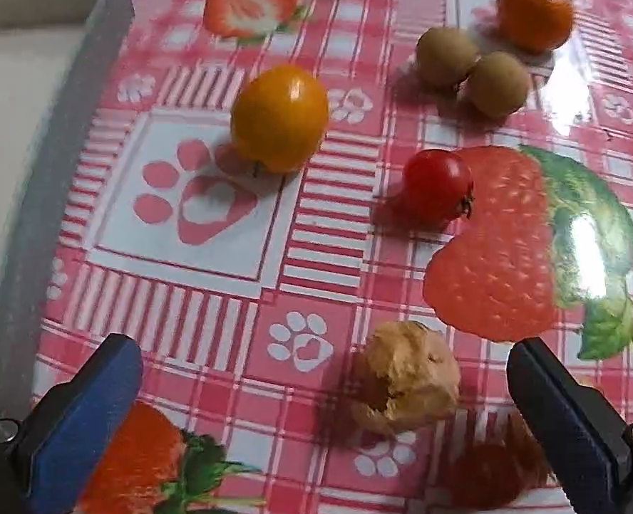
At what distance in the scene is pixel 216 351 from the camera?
5.21 inches

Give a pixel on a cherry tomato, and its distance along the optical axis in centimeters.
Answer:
(435, 184), 13.0 centimeters

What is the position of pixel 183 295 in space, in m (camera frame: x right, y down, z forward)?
(-0.043, 0.013, 0.140)

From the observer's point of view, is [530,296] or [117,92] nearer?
[530,296]

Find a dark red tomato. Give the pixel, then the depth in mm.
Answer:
(485, 472), 114 mm

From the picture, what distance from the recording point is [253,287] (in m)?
0.140

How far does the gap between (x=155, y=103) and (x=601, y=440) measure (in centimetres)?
19.2

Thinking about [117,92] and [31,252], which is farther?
[117,92]

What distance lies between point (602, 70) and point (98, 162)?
24.0 centimetres

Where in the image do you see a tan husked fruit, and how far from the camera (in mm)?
[406, 387], 107 mm

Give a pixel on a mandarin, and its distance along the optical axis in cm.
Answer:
(535,13), 15.6 cm

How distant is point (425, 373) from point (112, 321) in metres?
0.101

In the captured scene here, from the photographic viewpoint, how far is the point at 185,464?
0.391 feet

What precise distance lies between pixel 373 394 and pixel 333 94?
117 millimetres

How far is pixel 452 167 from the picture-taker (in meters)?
0.129

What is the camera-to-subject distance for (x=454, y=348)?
0.423 feet

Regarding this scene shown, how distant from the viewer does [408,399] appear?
0.108 meters

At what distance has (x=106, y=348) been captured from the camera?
0.101 m

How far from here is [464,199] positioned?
0.434 ft

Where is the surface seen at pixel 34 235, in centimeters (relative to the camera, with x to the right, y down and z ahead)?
(-8.9, -0.4, 11.8)

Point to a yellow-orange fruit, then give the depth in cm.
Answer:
(281, 117), 13.1 cm

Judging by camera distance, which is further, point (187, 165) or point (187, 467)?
point (187, 165)
